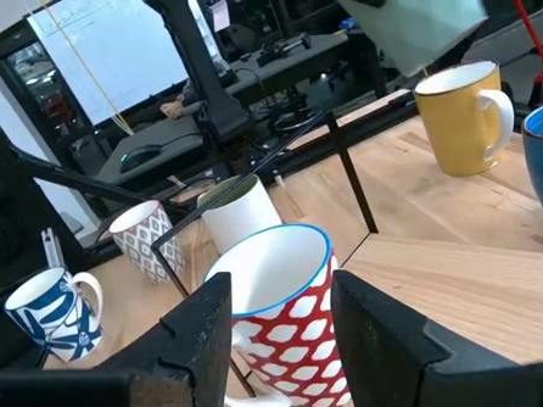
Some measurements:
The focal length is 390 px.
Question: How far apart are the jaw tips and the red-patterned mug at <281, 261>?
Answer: About 159 millimetres.

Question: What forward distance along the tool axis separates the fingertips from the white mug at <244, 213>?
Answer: About 387 millimetres.

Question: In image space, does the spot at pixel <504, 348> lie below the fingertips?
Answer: Yes.

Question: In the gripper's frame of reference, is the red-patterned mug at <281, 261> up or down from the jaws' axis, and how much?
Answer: Down by 65 millimetres.

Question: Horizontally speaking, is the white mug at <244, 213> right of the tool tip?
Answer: No.

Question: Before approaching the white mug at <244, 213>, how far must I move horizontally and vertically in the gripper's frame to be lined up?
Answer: Left by 16 millimetres / down by 119 millimetres.

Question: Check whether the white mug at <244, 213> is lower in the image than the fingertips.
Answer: No.

